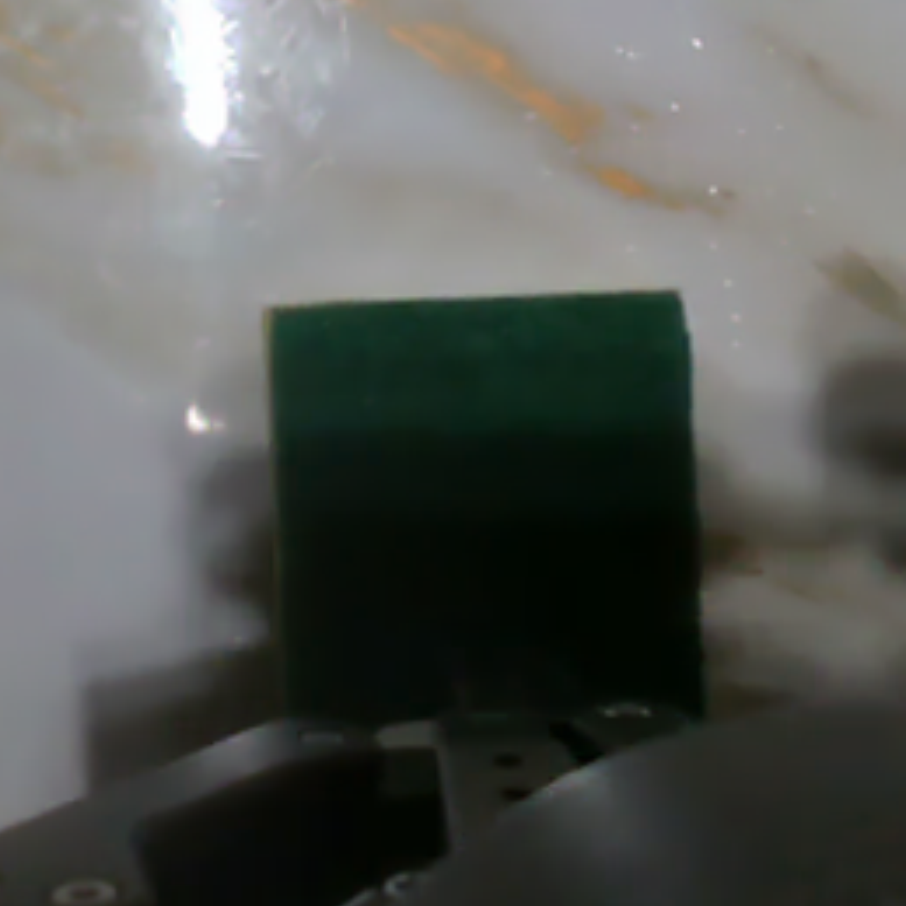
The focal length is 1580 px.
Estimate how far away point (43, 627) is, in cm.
29.7
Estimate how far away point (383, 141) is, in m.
0.293
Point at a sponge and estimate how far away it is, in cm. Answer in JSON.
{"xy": [487, 533], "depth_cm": 26.5}
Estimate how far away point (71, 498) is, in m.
0.296
